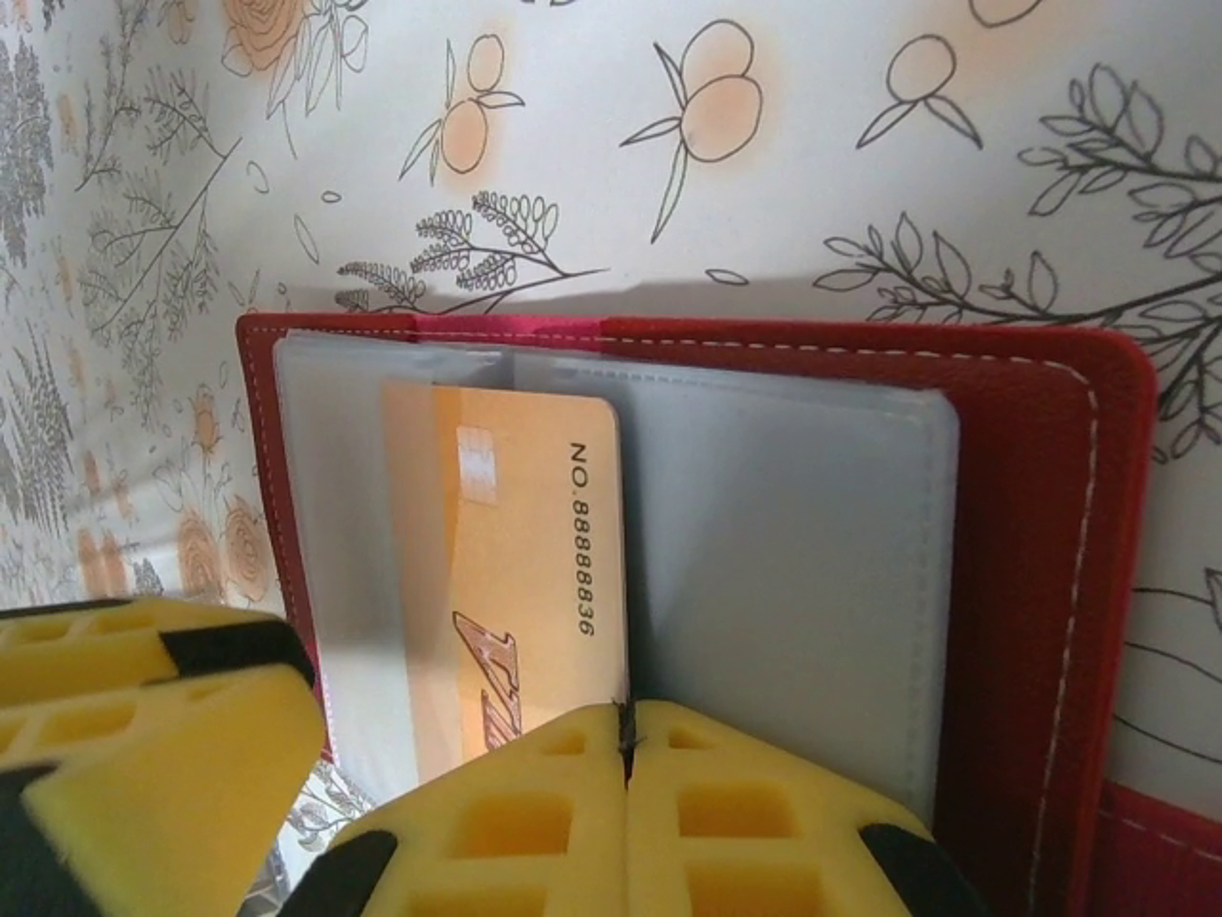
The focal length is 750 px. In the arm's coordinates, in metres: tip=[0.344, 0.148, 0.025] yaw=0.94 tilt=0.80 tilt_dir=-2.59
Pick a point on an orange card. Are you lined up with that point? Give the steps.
Orange card: pixel (506, 554)
Going straight down, the gripper lands at: (688, 705)
Error right in the image ≈ -0.020 m
Error up in the image ≈ 0.021 m
Image right, in the arm's axes = (cos(yaw), sin(yaw)) = (cos(0.94), sin(0.94)) = (0.590, 0.808)
Image up, in the arm's axes = (-sin(yaw), cos(yaw)) = (-0.808, 0.590)
Move = error right · image right + error up · image up = -0.020 · (0.590, 0.808) + 0.021 · (-0.808, 0.590) = (-0.029, -0.004) m
Target = tip + move = (0.344, 0.148) + (-0.029, -0.004) = (0.315, 0.144) m
Length of the move = √((-0.029)² + (-0.004)²) = 0.029 m
Lined up (within 0.02 m)? 0.029 ≥ 0.02, so no
